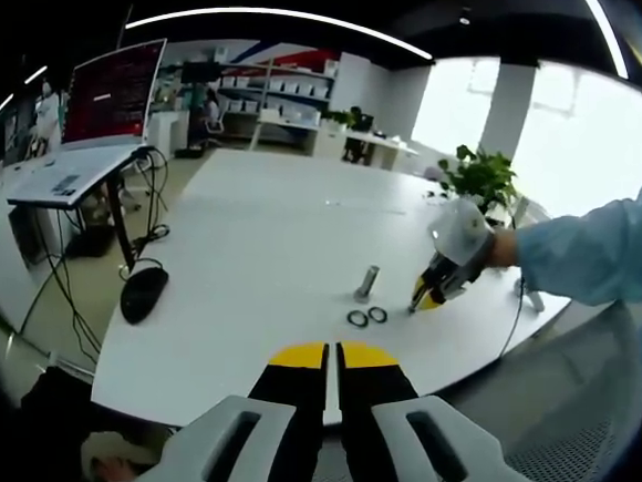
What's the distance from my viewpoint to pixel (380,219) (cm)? about 69.6 centimeters
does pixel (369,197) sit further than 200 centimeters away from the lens no
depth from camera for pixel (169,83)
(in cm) about 318.1 centimeters
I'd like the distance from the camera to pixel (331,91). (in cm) about 480.0 centimeters
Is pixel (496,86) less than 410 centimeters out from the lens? yes
